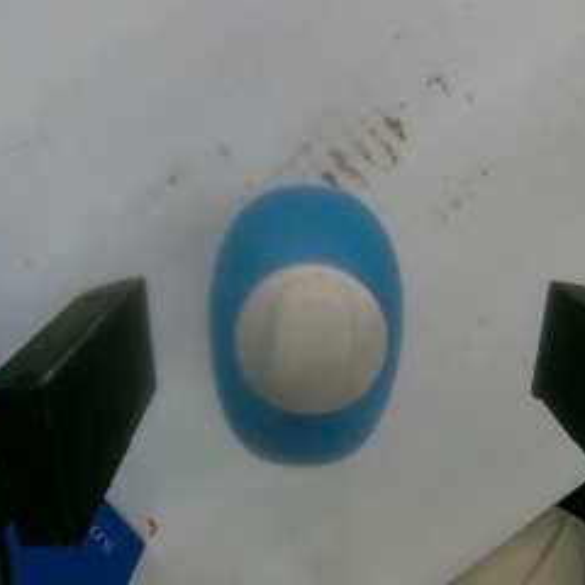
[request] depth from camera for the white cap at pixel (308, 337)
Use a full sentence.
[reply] The estimated depth of the white cap at pixel (308, 337) from the camera is 0.105 metres.
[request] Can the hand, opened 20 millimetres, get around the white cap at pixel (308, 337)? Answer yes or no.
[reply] no
